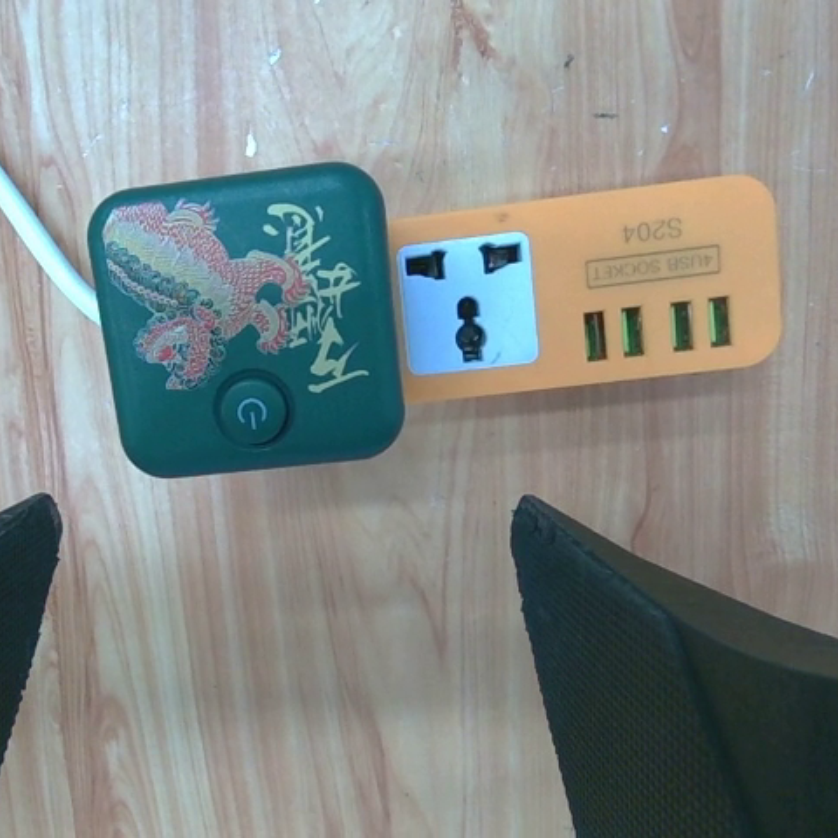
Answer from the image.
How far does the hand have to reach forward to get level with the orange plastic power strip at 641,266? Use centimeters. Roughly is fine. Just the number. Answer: 7
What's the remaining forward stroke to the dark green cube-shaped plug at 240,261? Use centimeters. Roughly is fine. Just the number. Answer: 3
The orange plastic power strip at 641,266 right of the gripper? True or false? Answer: true
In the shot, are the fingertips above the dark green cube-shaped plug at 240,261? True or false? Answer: false
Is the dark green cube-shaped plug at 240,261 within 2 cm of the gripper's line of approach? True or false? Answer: false
